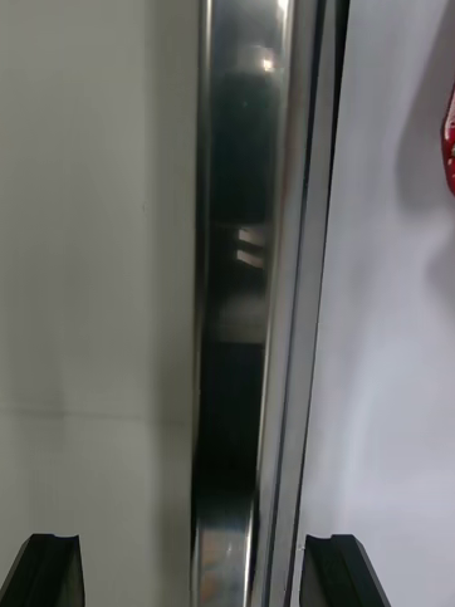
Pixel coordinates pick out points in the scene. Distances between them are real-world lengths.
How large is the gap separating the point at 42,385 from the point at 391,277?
0.078 m

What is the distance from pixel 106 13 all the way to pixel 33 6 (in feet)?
0.042

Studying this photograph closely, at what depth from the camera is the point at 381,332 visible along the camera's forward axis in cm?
10.3

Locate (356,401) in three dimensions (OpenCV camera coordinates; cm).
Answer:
(2.8, 2.1, 10.8)

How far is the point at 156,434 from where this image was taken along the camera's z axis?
11.4cm

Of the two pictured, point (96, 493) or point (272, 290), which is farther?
point (96, 493)

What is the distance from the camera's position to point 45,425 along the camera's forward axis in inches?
4.46

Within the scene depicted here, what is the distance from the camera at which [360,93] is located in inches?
3.39

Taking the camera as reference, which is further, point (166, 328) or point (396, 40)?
point (166, 328)

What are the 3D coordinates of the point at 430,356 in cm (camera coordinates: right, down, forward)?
(4.2, 1.1, 10.5)

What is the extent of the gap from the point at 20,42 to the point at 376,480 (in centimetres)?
11.6

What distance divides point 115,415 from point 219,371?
5.1 centimetres

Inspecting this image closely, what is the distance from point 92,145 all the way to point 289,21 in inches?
1.86

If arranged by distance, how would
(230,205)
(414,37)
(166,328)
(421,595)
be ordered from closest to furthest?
(230,205), (414,37), (166,328), (421,595)

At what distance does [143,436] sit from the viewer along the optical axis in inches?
4.49

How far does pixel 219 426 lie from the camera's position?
73mm

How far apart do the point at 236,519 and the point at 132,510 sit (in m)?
0.053

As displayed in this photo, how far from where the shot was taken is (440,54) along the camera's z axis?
3.31 inches

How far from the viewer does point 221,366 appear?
70 millimetres

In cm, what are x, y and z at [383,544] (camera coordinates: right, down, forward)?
(3.8, 5.9, 12.3)

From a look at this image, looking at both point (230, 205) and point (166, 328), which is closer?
point (230, 205)

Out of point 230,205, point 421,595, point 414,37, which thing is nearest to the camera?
point 230,205

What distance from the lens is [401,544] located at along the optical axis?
12.3 centimetres
